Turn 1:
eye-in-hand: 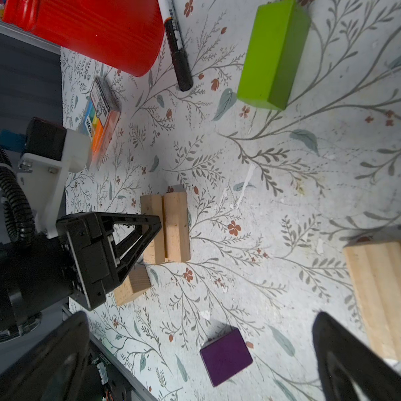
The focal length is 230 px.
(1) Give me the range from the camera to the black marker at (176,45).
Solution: 25.4 centimetres
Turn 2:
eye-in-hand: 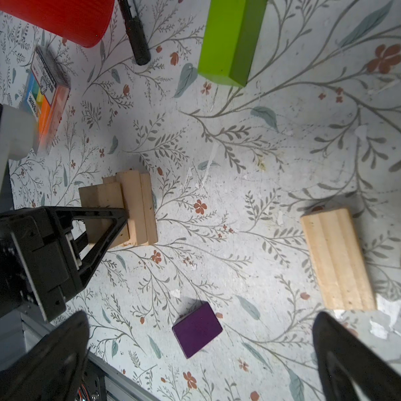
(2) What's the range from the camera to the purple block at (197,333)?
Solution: 21.6 centimetres
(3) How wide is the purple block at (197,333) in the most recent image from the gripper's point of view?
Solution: 4.2 centimetres
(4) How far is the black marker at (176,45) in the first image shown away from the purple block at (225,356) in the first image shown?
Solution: 30.5 centimetres
